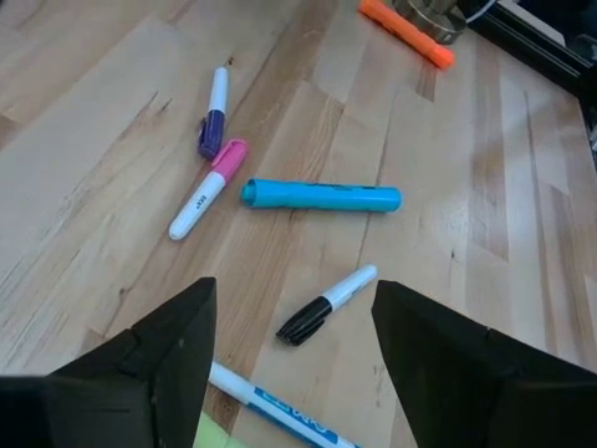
### Does nudging the blue marker at pixel (213, 125) on its left side, as the camera sees it, move it closer or farther, relative to the black-capped white marker at pixel (306, 321)?
closer

### If a zoomed-in crop is centered on the black-capped white marker at pixel (306, 321) and I want it on the blue marker at pixel (213, 125) instead, which way do I slide the crop, right or left?
left

